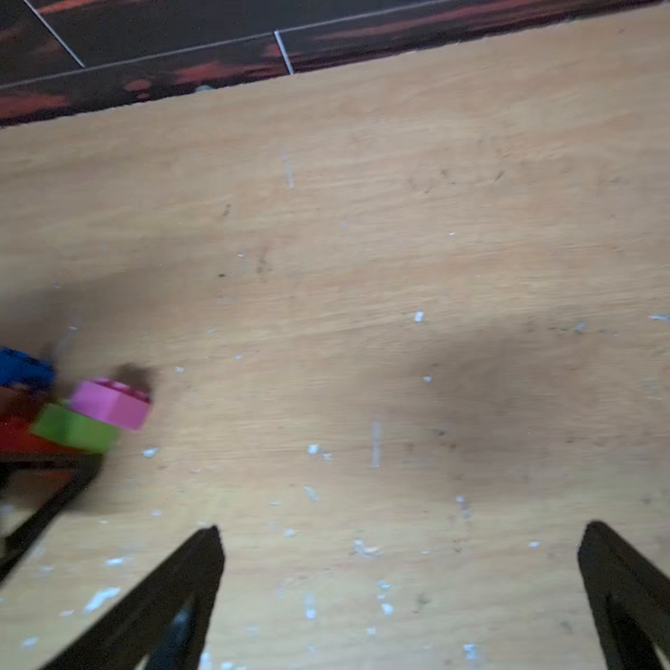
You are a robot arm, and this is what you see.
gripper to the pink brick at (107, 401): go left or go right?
Left
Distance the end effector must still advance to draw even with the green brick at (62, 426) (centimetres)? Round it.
12 cm
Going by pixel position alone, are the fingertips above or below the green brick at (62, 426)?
Below
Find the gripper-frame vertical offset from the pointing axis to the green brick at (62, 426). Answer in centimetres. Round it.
Down: 7 cm
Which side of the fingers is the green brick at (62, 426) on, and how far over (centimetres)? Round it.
Left: 21 cm
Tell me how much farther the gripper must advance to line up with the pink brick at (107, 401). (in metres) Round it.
0.14 m
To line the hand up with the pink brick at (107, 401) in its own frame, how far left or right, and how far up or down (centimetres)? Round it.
Left: 19 cm; down: 6 cm
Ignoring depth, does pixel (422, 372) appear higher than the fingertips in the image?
Yes
